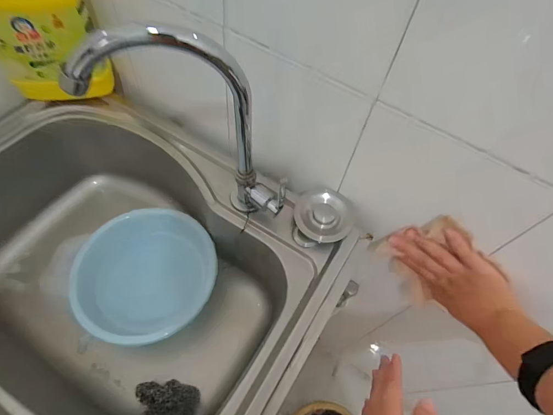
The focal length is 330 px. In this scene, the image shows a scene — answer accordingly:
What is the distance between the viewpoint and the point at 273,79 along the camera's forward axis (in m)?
0.436

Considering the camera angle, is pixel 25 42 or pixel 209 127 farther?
pixel 209 127

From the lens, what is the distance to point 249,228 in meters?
0.479

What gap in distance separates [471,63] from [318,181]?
0.274 m

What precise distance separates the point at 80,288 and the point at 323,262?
0.372 m

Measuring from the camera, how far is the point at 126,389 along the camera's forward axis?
0.507m

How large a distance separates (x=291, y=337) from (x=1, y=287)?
498 millimetres

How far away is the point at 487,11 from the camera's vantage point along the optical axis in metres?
0.596

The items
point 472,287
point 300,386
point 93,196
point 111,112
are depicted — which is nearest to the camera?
point 472,287

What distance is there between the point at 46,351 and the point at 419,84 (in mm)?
699

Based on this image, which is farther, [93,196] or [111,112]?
[93,196]

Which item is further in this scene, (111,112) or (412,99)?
(111,112)

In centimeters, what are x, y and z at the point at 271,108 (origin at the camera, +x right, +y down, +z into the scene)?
(-0.7, -13.7, 46.3)

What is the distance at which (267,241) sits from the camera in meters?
0.476

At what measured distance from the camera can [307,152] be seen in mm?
484

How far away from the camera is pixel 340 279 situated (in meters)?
0.444

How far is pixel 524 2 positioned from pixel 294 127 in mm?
453

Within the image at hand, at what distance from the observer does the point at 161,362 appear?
0.575 m

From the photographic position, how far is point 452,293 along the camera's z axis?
1.428 feet

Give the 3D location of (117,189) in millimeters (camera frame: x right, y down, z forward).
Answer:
(-330, -38, 690)

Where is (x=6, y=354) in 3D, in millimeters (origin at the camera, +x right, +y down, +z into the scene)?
(-374, 202, 461)

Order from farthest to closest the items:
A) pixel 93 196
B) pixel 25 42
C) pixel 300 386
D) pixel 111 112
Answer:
pixel 300 386 → pixel 93 196 → pixel 111 112 → pixel 25 42

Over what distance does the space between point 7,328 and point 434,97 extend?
0.733m
